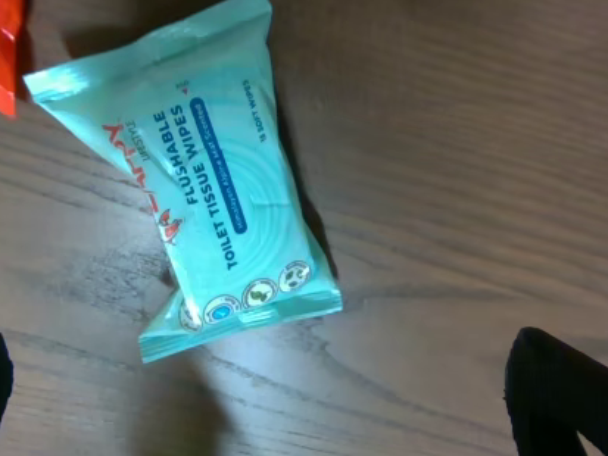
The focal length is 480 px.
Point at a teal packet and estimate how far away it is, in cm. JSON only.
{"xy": [164, 102], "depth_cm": 15.3}
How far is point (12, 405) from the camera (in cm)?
23.6
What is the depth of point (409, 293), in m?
0.218
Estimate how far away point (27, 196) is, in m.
0.201
